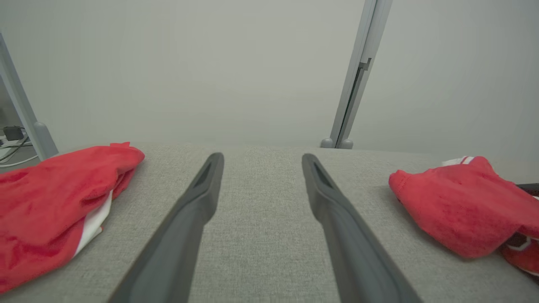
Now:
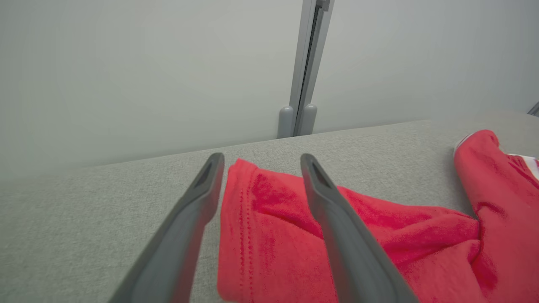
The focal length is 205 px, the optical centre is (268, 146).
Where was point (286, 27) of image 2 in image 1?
[335, 79]
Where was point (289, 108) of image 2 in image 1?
[329, 140]
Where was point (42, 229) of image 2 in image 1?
[189, 162]
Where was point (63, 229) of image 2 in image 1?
[203, 163]
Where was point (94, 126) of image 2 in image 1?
[183, 131]
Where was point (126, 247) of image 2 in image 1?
[243, 174]
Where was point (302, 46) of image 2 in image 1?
[346, 94]
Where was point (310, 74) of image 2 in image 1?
[349, 115]
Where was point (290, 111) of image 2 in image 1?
[330, 142]
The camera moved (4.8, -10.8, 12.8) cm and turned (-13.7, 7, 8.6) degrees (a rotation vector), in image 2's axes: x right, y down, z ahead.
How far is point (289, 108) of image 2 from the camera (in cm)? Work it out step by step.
Same point in image 1: (329, 140)
Lens distortion: small
With the camera's turn undone = (329, 140) rotated by (13.7, -7, -8.6) degrees = (299, 83)
Parallax in y = 83 - 108 = -25 px
Pixels from centre = 83 - 146 = -63 px
Depth = (focal length · move down - pixels from centre · move ahead) / parallax = (205 · (-10.8) - (-63) · 12.8) / (-25) = (-2214 - (-806.4)) / (-25) = -1407.6 / (-25) = 56.3 cm
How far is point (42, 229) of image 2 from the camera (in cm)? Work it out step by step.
Same point in image 1: (189, 162)
Lens distortion: too large to triangulate
Estimated depth ≈ 18.0 cm
